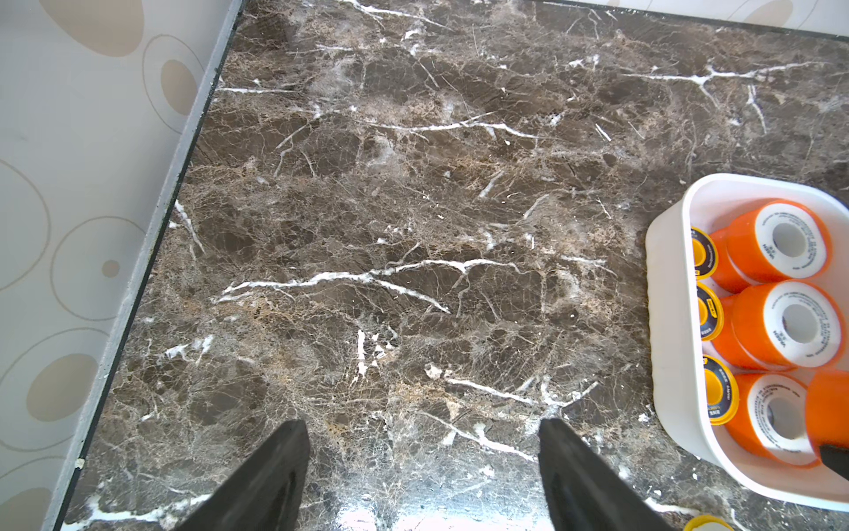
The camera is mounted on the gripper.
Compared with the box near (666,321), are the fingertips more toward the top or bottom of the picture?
bottom

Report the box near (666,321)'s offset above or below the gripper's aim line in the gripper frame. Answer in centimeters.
7.9 cm down

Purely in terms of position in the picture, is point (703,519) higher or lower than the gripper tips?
lower

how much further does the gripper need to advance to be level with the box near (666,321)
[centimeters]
15.9 cm

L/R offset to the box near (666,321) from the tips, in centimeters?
22.6 cm to the right

